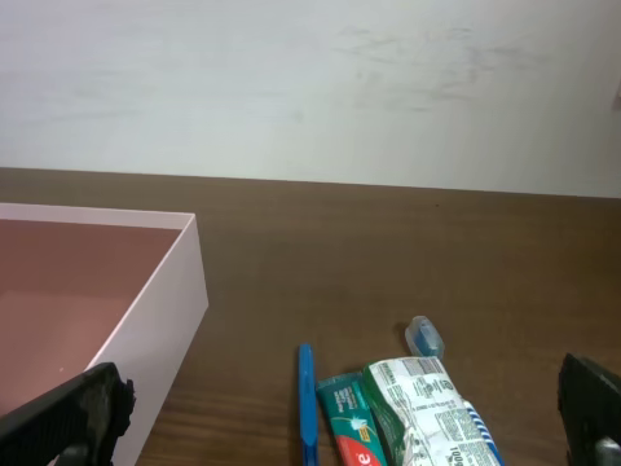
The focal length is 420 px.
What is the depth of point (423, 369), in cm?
27.7
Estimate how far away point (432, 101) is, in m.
0.555
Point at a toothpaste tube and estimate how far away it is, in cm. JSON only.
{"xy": [344, 403], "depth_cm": 27.4}
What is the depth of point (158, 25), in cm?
53.5
